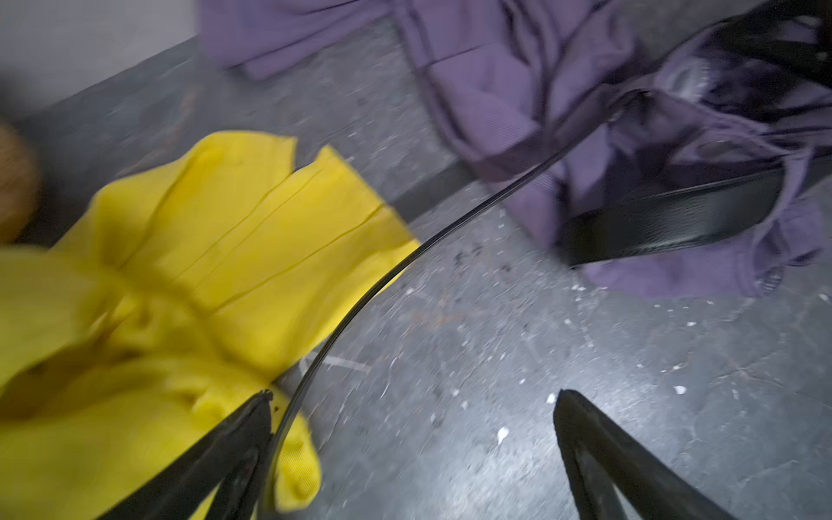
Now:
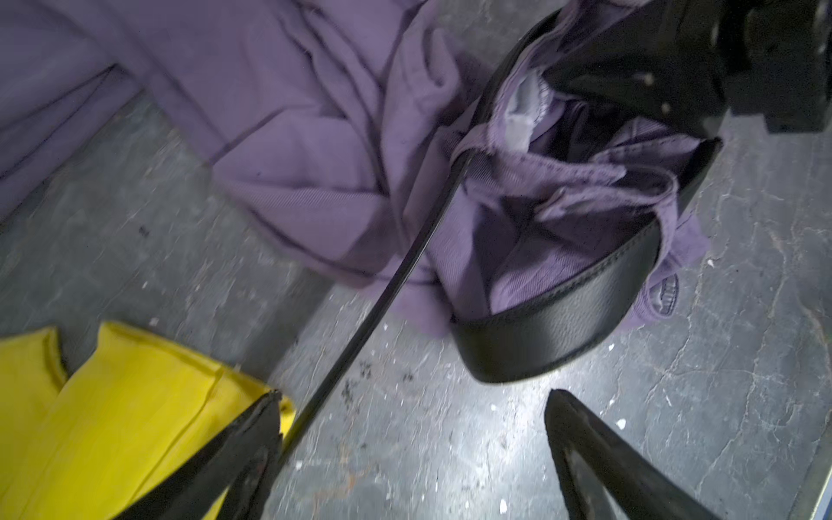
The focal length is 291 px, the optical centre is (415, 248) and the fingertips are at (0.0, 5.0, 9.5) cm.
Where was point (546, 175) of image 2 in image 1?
[694, 117]
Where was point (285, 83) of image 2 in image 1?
[488, 31]
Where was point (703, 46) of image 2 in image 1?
out of view
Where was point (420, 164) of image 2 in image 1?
[576, 107]
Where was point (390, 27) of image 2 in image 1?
[580, 10]
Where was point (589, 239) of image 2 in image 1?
[712, 182]
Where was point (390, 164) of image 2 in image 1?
[553, 101]
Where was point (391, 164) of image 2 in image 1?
[554, 101]
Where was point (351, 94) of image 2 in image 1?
[536, 49]
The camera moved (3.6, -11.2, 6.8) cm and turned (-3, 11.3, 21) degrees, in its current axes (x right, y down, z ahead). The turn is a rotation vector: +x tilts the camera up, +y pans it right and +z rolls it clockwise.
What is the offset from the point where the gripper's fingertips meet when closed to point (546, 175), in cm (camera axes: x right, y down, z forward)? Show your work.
In image 1: (694, 117)
Lens distortion: small
With the camera's turn undone = (694, 117) rotated by (3, -11.3, -21) degrees = (550, 44)
Shift in y = 44 - 175 = -131 px
Pixels from centre = 44 - 248 = -204 px
Depth = (focal length * move down - pixels from centre * move ahead) / shift = (291 * (-11.2) - (-204) * 6.8) / (-131) = (-3259.2 - (-1387.2)) / (-131) = -1872 / (-131) = 14.3 cm
Right of the camera ~ 6.4 cm
Down from the camera ~ -3.4 cm
From the fingertips = (right, down, depth) - fingertips = (6.4, -3.4, 14.3) - (0.0, 5.0, 9.5) = (6.4, -8.4, 4.8) cm
Would closing now pinch that exact spot? no
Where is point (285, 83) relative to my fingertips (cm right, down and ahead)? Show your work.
In image 1: (488, 31)
Lens distortion: small, but non-square pixels can throw off triangulation
Depth ~ 23.6 cm
Right of the camera ~ -10.6 cm
Down from the camera ~ -12.5 cm
From the fingertips = (right, down, depth) - fingertips = (-10.6, -12.5, 23.6) - (0.0, 5.0, 9.5) = (-10.6, -17.5, 14.1) cm
Would closing now pinch that exact spot? no
